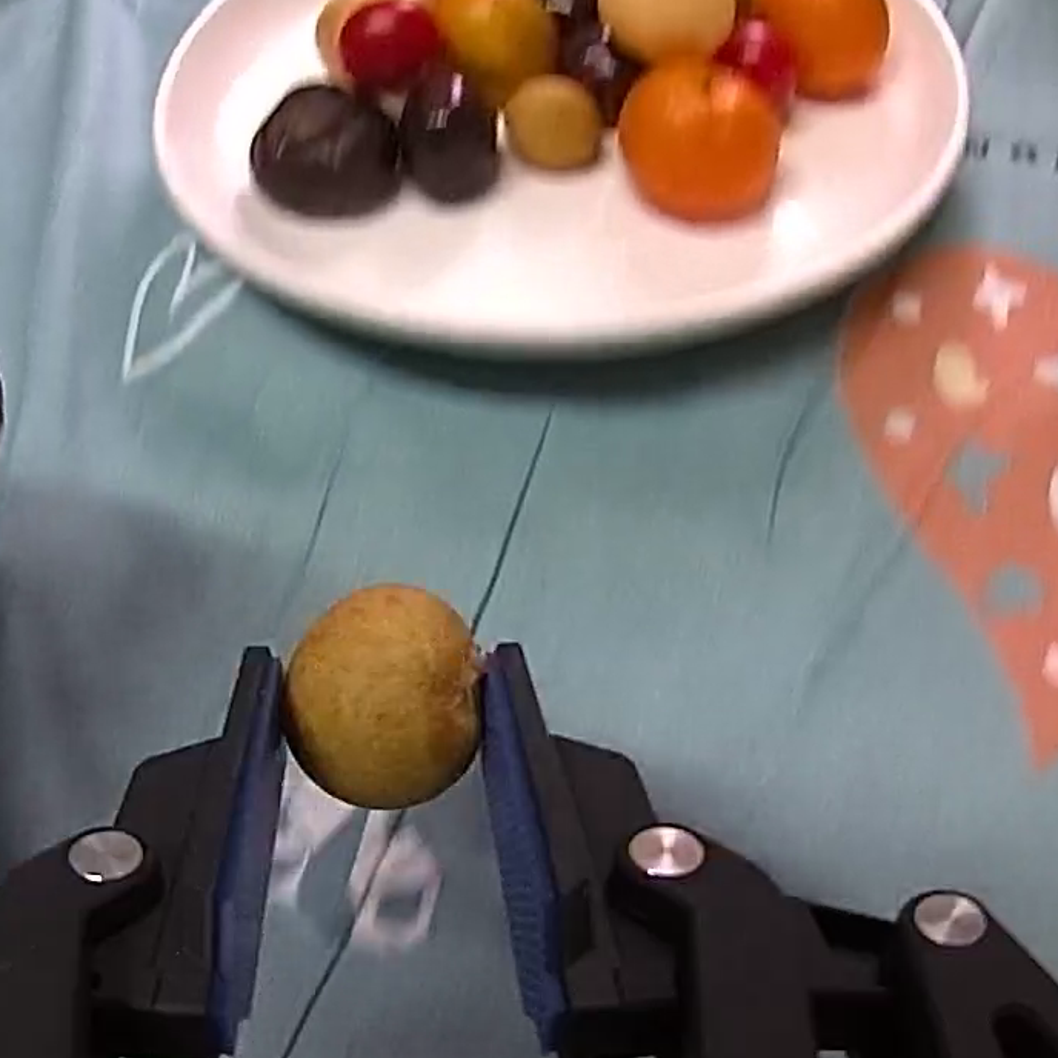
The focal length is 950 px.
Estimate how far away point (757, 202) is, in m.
0.25
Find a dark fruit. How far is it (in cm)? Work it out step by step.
Location: (328, 157)
Edge pixels: (251, 150), (399, 150)
Size in the image = 399 - 251 = 148 px
Physical size ~ 4.4 cm
Depth = focal length * physical size / size in the image = 950 * 4.4 / 148 = 28.2 cm
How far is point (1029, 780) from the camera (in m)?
0.15
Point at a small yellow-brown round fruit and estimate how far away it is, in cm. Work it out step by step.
Location: (380, 692)
Edge pixels: (382, 586), (382, 808)
Size in the image = 808 - 586 = 222 px
Physical size ~ 2.8 cm
Depth = focal length * physical size / size in the image = 950 * 2.8 / 222 = 12.0 cm
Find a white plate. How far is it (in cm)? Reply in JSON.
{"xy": [558, 262], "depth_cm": 24.8}
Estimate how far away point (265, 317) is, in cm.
25.9
